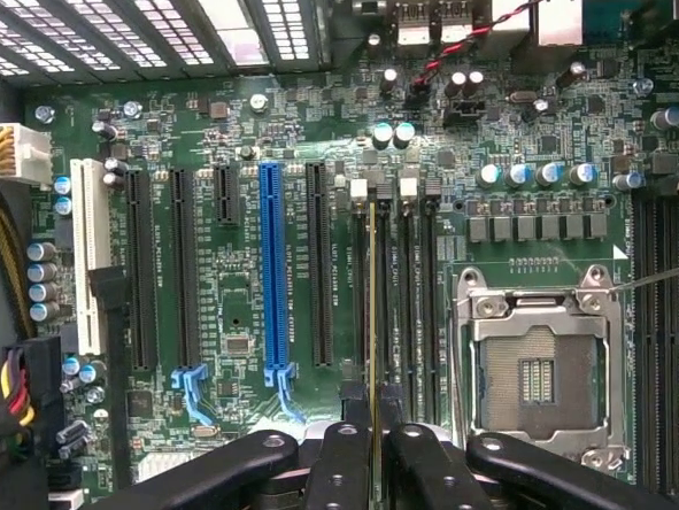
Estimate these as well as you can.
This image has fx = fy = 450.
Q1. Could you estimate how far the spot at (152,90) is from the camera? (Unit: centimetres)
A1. The spot at (152,90) sits about 20.9 centimetres away.

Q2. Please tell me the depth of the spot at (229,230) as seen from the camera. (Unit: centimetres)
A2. It's 20.9 centimetres away.

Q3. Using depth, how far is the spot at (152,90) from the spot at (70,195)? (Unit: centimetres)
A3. That's roughly 6.1 centimetres.

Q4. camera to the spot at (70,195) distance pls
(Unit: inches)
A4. Approximately 8.0 inches.

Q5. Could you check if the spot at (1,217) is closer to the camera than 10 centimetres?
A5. No

